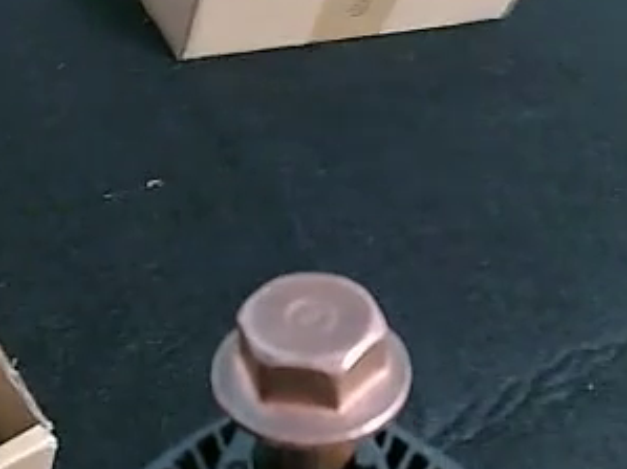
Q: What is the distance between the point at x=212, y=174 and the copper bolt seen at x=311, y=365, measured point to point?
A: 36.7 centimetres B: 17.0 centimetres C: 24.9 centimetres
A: C
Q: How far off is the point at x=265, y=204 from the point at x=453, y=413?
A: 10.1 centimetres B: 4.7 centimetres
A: A
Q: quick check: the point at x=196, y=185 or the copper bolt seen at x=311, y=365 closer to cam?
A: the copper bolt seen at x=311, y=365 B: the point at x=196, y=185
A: A
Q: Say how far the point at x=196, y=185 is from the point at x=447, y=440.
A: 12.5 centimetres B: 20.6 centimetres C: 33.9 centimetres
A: A
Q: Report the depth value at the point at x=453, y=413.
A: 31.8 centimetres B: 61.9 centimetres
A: A
